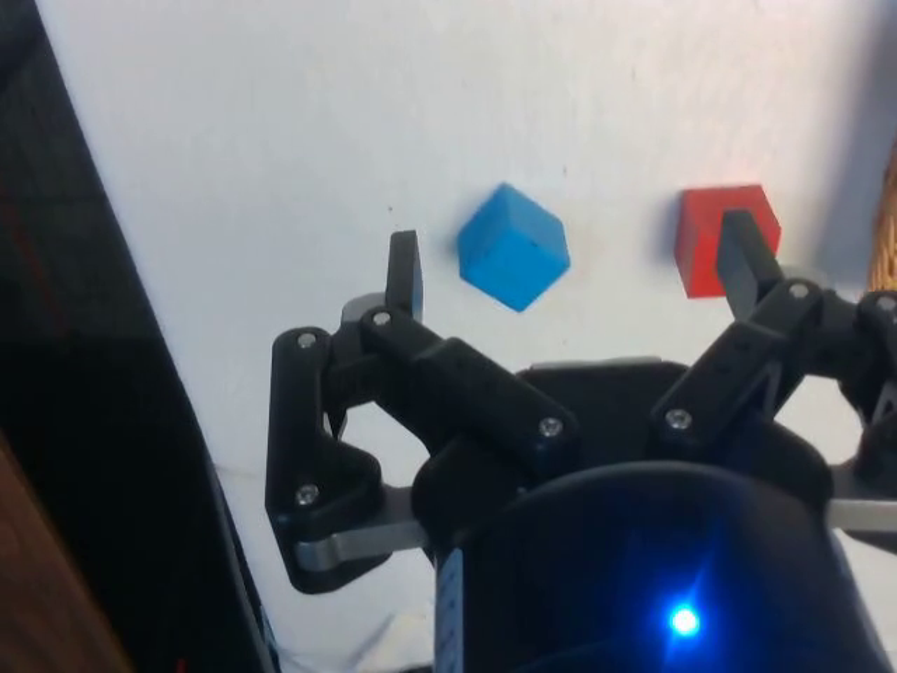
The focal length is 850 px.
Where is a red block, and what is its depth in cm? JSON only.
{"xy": [705, 206], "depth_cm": 51.9}
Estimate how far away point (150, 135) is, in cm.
51.9
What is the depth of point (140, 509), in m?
1.423
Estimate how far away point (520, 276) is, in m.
0.525
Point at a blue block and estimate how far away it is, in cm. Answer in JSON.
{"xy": [512, 244], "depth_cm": 50.8}
